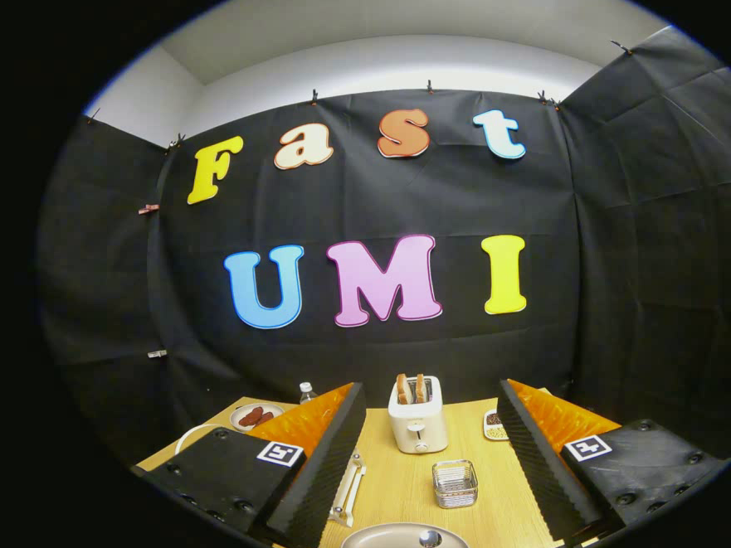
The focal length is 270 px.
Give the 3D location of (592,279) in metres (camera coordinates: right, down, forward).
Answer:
(0.808, 0.023, 0.729)

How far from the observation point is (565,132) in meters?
0.815

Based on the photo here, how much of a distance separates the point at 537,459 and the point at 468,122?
115.6 centimetres

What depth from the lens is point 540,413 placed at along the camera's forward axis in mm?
84

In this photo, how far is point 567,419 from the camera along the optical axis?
7.1 centimetres

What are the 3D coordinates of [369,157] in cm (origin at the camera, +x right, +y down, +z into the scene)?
(-0.7, -47.0, 88.2)

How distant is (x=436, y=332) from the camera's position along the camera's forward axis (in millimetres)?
822

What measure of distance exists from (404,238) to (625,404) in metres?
1.060

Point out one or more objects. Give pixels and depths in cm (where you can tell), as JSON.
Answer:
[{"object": "small patterned dish", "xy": [493, 429], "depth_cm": 51.5}, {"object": "white dish rack", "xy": [348, 491]}, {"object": "small bottle", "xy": [307, 392], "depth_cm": 60.6}, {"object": "metal spoon", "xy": [430, 539]}, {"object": "white toaster", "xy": [417, 419], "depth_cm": 47.8}, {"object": "small wire basket", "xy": [455, 482]}]

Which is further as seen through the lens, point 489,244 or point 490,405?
point 489,244

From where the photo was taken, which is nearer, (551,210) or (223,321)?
(551,210)

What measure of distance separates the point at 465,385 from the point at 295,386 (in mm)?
598

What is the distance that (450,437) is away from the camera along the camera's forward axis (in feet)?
1.800

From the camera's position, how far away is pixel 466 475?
13.22 inches

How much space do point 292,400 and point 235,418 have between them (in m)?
0.260

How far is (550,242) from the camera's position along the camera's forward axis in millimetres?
803

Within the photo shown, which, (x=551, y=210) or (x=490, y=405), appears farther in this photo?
(x=551, y=210)

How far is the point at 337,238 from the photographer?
874 millimetres
